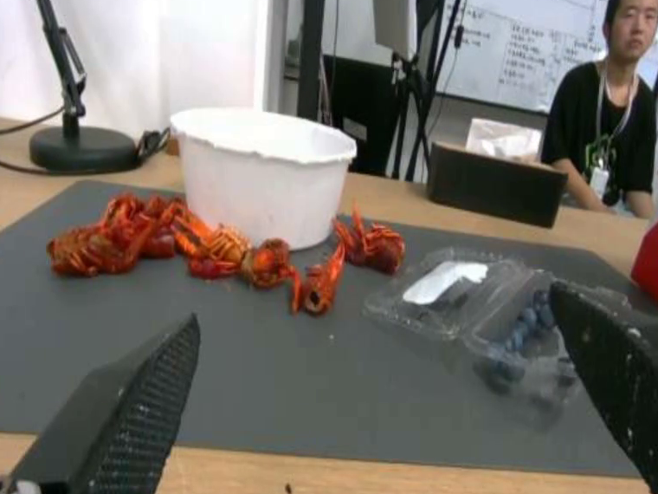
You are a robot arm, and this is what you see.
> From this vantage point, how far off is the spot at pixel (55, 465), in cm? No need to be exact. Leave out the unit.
6
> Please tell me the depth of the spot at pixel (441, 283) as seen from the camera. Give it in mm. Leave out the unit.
415
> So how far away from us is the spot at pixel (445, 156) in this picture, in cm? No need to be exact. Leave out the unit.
74
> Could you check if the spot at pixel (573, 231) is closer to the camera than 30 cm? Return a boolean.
False
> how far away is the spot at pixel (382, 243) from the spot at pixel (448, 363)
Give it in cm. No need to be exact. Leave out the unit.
16
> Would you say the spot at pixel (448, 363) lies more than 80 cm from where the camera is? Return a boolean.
False
